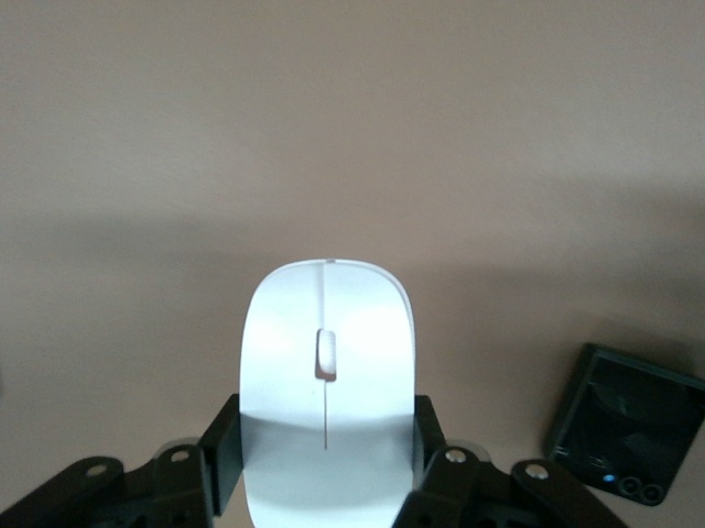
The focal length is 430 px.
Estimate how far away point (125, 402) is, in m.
0.293
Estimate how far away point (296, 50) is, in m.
0.252
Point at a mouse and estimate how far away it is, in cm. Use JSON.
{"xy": [328, 356], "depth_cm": 13.1}
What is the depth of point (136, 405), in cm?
29.3
